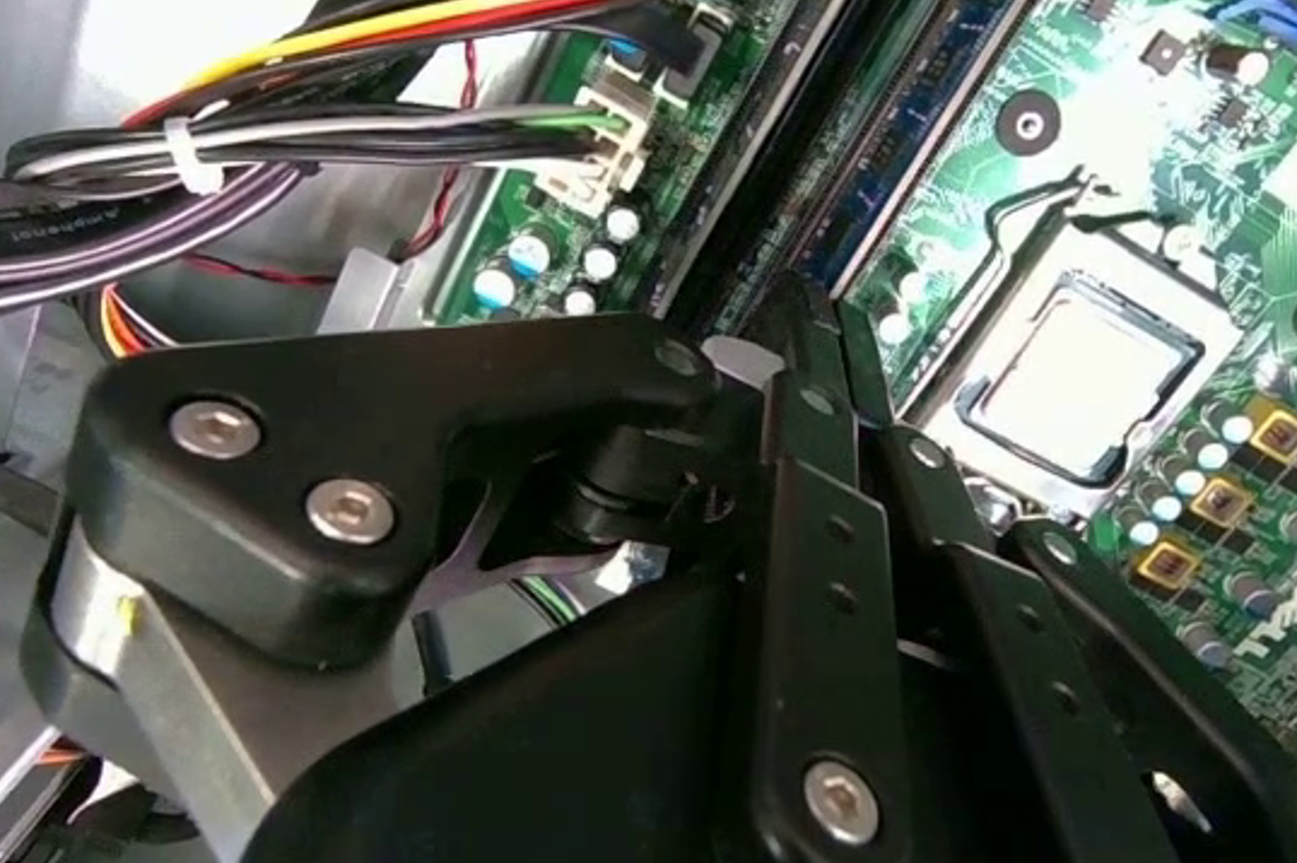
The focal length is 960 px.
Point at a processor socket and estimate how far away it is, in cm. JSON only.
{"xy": [1098, 343], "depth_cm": 18.9}
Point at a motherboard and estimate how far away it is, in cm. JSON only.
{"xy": [1153, 182], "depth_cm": 18.1}
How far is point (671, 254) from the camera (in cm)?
17.3
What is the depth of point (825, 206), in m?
0.178
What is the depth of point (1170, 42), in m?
0.168
